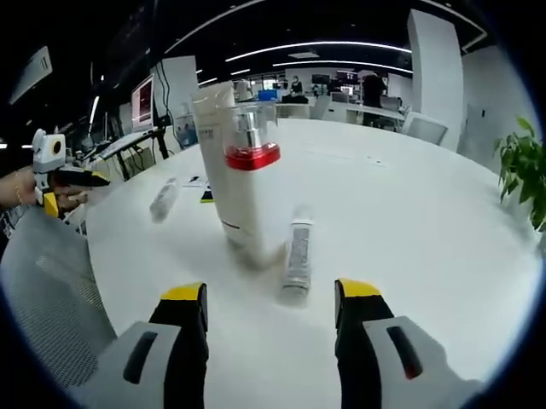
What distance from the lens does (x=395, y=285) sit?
15.1 cm

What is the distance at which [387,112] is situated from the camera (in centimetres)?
200.8

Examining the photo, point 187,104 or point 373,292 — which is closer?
point 373,292

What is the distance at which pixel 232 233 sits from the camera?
21.7 cm

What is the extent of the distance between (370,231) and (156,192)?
1.528 ft

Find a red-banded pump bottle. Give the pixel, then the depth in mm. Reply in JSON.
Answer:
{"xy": [252, 161], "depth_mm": 127}

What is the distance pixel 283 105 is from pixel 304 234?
2629 mm

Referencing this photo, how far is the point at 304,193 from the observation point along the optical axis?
1.038 ft

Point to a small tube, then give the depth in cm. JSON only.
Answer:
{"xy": [297, 255], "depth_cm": 17.2}

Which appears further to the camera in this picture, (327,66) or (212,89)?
(327,66)

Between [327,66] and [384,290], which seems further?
[327,66]

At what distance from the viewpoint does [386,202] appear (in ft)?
0.893

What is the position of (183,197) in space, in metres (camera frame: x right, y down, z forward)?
(-0.183, -0.016, 0.351)

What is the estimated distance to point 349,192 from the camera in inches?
12.06

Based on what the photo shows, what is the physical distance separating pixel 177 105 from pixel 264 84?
2763 millimetres

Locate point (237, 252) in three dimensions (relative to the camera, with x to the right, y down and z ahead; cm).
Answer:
(-4.1, 6.0, 21.9)

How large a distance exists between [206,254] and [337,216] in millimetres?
195

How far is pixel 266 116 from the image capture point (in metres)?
0.125

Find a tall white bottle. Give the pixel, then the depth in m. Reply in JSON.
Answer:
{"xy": [231, 168], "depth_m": 0.137}

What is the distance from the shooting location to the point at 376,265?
7.00 inches
